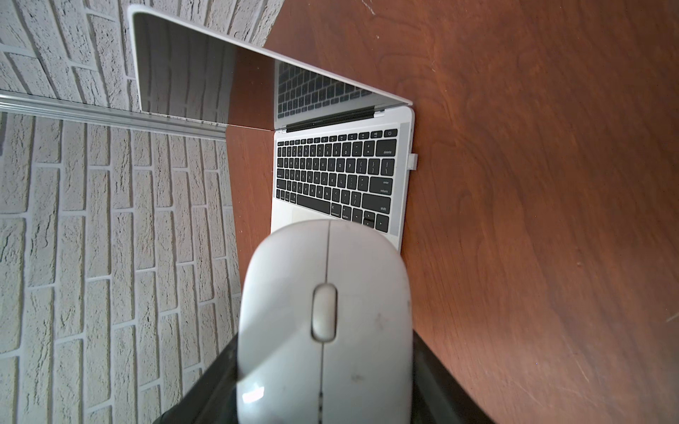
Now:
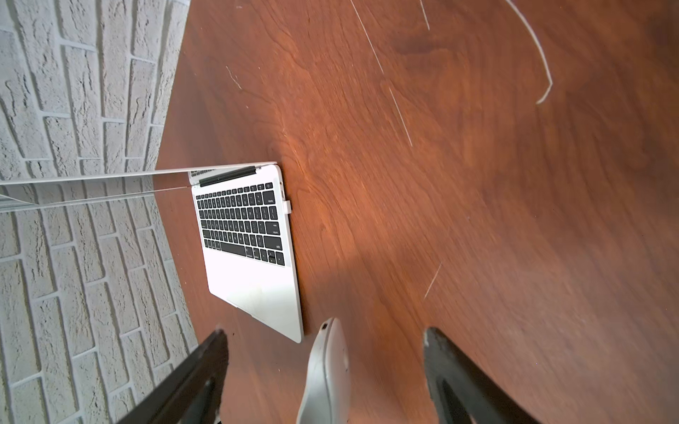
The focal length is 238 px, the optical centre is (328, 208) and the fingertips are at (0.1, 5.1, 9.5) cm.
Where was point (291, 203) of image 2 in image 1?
[418, 157]
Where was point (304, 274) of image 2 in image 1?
[413, 247]
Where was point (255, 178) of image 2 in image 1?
[371, 123]
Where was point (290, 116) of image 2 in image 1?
[450, 43]
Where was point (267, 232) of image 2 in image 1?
[370, 190]
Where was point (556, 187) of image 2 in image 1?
out of view
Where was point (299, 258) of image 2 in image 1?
[410, 227]
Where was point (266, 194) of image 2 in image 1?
[382, 143]
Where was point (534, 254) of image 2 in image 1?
out of view
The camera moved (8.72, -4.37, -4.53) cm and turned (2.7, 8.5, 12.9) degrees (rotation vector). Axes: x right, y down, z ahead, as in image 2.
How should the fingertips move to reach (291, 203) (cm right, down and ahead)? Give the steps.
Same point in image 1: (418, 157)
Lens distortion: small
Corrected for the turn = (418, 157) rotated by (-2.7, -8.5, -12.9) degrees = (368, 156)
Parallax in x = 368 − 291 = 77 px
Pixels from centre = 368 − 328 = 40 px
Depth = (focal length × move right − pixels from centre × move ahead) / parallax = (238 × 8.72 − 40 × (-4.53)) / 77 = (2075.36 − (-181.2)) / 77 = 2256.56 / 77 = 29.3 cm
Right of the camera = (x − centre x) × depth / focal length = (291 − 328) × 29.3 / 238 = -4.6 cm
Down from the camera = (y − centre y) × depth / focal length = (203 − 208) × 29.3 / 238 = -0.6 cm
From the fingertips = (right, down, depth) − fingertips = (-4.6, -0.6, 29.3) − (0.1, 5.1, 9.5) = (-4.7, -5.7, 19.8) cm
Between the fingers? no
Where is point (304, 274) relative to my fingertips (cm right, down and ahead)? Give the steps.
Same point in image 1: (413, 247)
Lens distortion: small
Corrected for the turn = (413, 247) rotated by (-2.7, -8.5, -12.9) degrees = (383, 241)
Parallax in x = 383 − 304 = 79 px
Pixels from centre = 383 − 328 = 55 px
Depth = (focal length × move right − pixels from centre × move ahead) / parallax = (238 × 8.72 − 55 × (-4.53)) / 79 = (2075.36 − (-249.15)) / 79 = 2324.51 / 79 = 29.4 cm
Right of the camera ≈ -3.0 cm
Down from the camera ≈ 7.6 cm
From the fingertips = (right, down, depth) − fingertips = (-3.0, 7.6, 29.4) − (0.1, 5.1, 9.5) = (-3.1, 2.5, 19.9) cm
Between the fingers? no
